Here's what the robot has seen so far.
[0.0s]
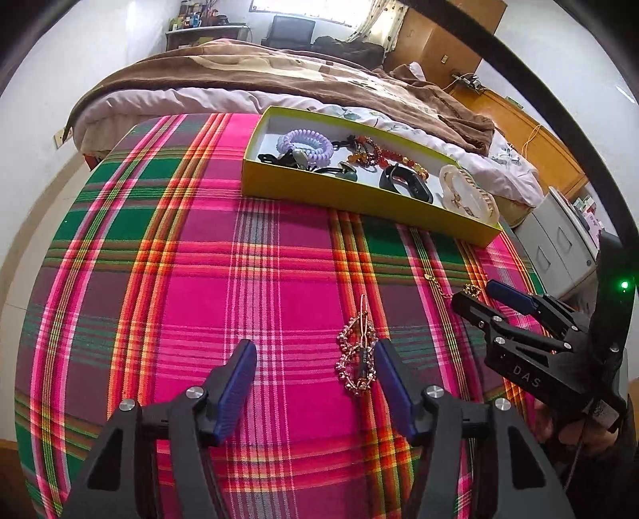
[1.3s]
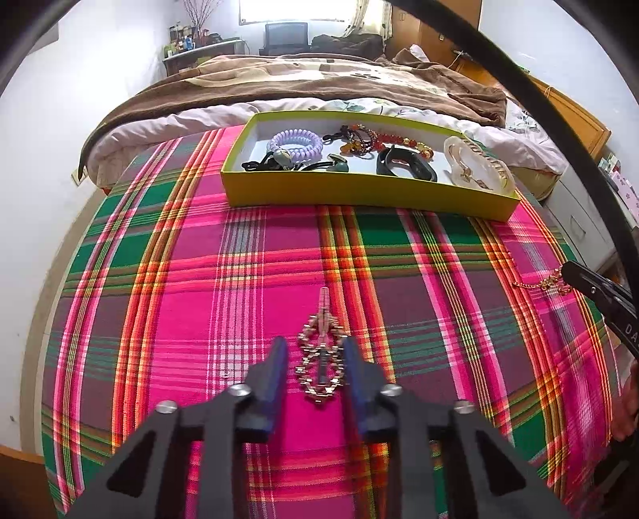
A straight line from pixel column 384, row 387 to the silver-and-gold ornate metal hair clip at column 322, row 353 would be 5.3 cm long.
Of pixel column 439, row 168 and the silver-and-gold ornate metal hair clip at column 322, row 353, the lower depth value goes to the silver-and-gold ornate metal hair clip at column 322, row 353.
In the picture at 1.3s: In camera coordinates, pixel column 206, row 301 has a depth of 14.2 cm.
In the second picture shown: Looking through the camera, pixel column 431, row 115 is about 51.4 cm away.
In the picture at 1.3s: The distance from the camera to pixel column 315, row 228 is 17.8 cm.
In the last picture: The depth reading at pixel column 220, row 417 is 6.3 cm.
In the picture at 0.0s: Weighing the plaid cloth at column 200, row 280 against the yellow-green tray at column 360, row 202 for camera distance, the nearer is the plaid cloth.
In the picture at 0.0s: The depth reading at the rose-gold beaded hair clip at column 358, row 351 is 14.0 cm.
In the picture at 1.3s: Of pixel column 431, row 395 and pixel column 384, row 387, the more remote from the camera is pixel column 431, row 395.
